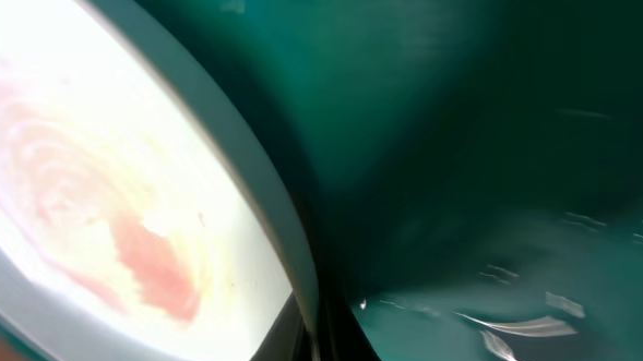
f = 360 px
- the surface at <241, 311> depth beyond the surface at <491, 340>: 0.9 inches
- the surface at <491, 340> → the surface at <360, 189> length: 2.1 inches
- the surface at <186, 87> depth (from camera): 3.1 inches
- range to the surface at <437, 356>: 4.0 inches
- distance from camera to the surface at <85, 27>: 3.2 inches
